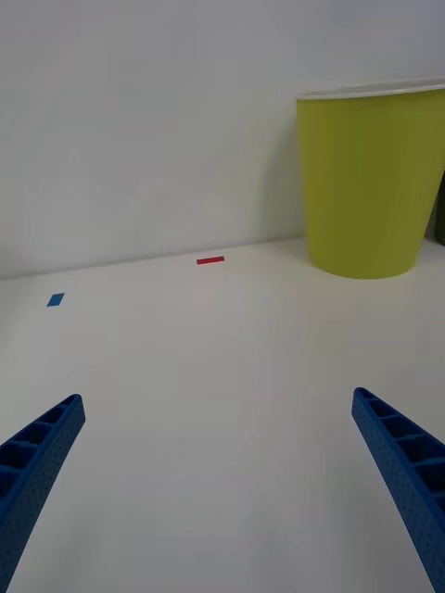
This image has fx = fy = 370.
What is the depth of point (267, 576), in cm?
19.9
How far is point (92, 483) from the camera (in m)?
0.265
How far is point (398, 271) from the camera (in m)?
0.502
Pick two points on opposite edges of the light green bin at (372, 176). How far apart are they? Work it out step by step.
Actual span: about 23.4 cm
Edge pixels: (369, 93), (381, 278)
Apparent span = sqrt((381 - 369)^2 + (278 - 93)^2) = 185 px
